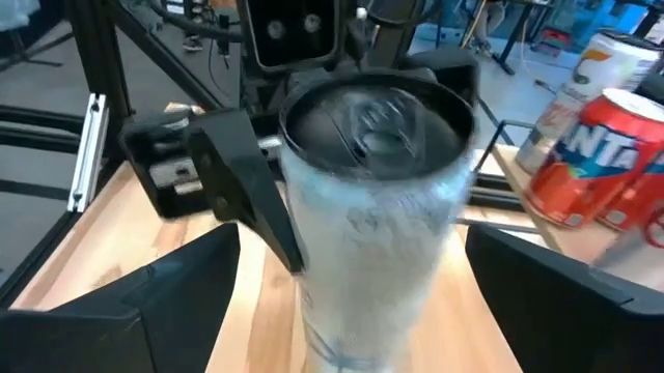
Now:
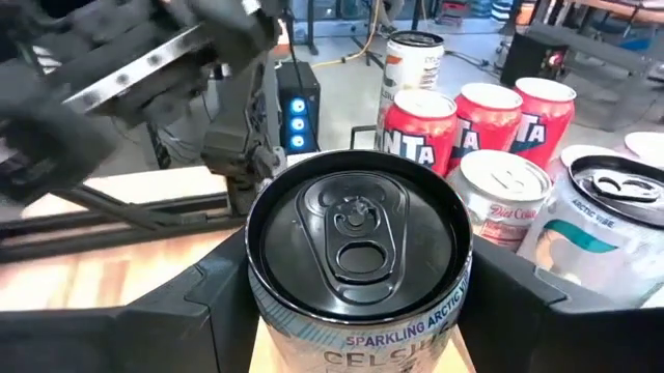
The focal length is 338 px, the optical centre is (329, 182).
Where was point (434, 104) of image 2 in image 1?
[646, 106]
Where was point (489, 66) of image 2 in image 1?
hidden
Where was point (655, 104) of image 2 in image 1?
out of view
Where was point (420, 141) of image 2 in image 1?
[627, 142]
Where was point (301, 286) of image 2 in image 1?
moved
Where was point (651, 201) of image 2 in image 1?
out of view
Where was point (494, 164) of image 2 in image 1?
out of view
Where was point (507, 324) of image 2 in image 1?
on the gripper
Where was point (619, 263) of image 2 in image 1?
out of view
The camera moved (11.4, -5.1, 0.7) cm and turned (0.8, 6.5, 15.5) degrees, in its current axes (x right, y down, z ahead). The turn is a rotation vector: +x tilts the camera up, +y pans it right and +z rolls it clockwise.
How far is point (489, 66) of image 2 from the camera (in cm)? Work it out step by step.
In image 1: hidden, so can't triangulate
Depth by eye ≈ 354.6 cm
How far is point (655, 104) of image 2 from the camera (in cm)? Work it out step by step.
In image 1: out of view, so can't triangulate
Depth by eye ≈ 271.9 cm
